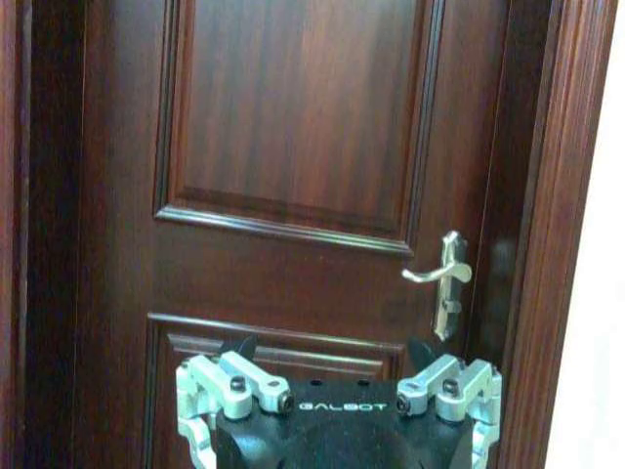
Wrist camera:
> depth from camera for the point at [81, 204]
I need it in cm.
Approx. 49.5 centimetres.
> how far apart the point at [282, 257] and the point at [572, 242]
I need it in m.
Approx. 0.421 metres.
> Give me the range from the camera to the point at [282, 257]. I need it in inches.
Approx. 20.8 inches.
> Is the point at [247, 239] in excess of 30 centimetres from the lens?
Yes.
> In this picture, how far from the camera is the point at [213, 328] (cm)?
Approx. 52.9 centimetres.
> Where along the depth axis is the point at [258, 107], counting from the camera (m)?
Approx. 0.511 metres.
